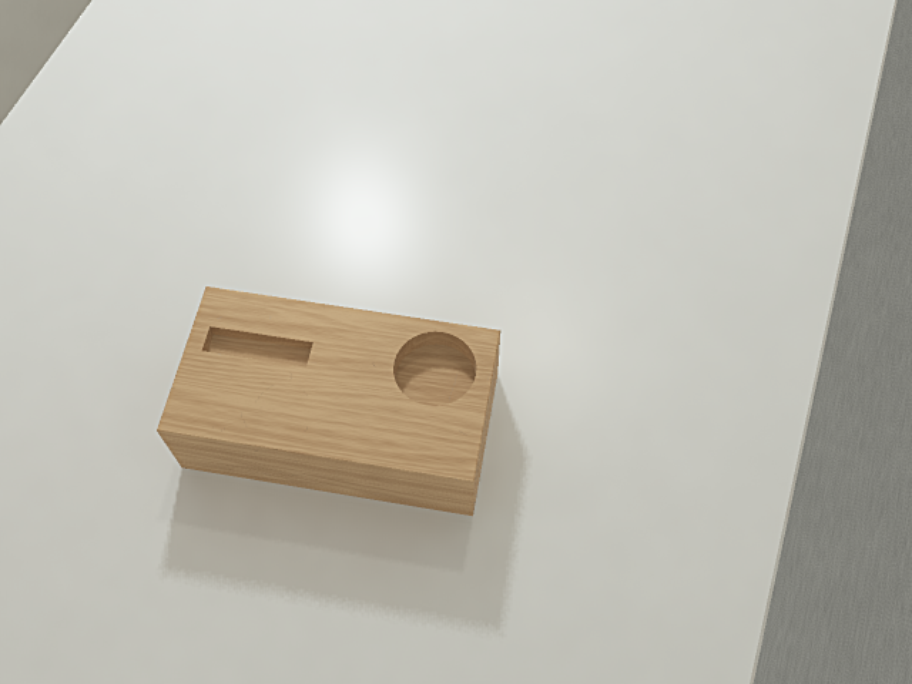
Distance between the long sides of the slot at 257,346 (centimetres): 1.4
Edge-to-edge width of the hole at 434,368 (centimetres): 4.1
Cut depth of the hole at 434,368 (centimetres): 1.4
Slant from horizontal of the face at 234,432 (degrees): 0
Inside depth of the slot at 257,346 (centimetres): 0.8
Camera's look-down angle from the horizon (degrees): 62
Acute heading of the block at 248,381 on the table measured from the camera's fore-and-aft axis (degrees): 79
